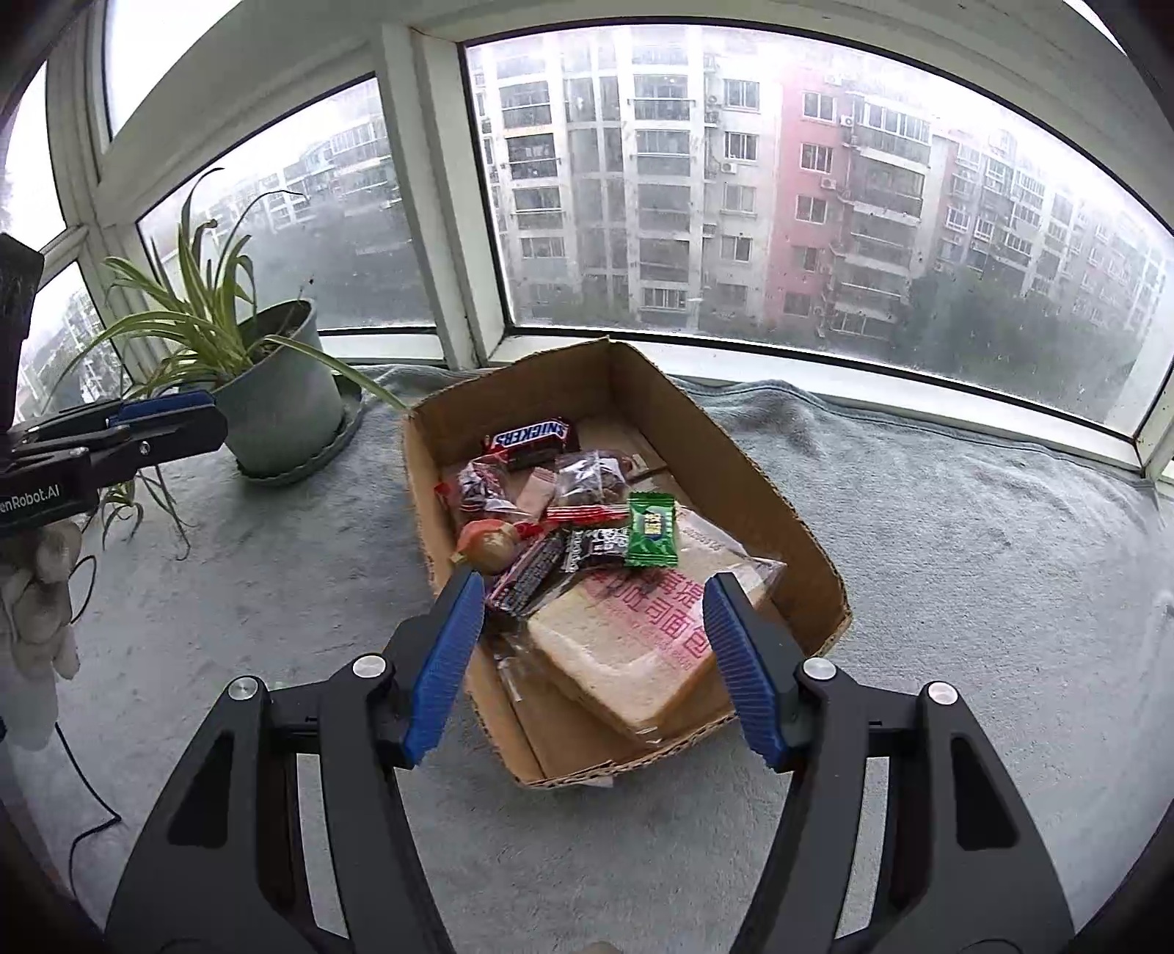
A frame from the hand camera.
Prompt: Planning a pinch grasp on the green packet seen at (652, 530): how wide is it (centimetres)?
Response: 2.5 cm

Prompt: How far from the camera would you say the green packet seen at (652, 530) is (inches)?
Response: 8.9 in

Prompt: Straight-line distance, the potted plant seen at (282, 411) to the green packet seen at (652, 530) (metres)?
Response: 0.305 m

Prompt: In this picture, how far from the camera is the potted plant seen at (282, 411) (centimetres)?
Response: 30.8 cm

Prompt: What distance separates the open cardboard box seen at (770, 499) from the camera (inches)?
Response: 8.8 in

